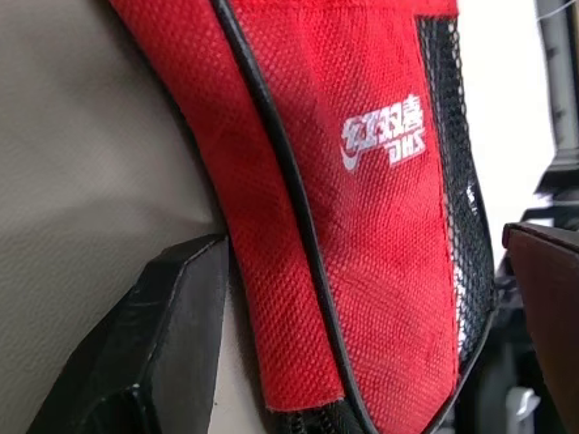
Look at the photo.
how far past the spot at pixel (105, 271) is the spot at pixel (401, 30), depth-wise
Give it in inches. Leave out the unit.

2.1

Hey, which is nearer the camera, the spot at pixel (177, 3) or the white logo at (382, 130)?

spot at pixel (177, 3)

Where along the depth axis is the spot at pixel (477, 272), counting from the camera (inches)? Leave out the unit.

7.7

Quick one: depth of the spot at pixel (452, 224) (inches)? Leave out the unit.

6.8

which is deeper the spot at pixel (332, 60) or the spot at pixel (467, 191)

spot at pixel (467, 191)

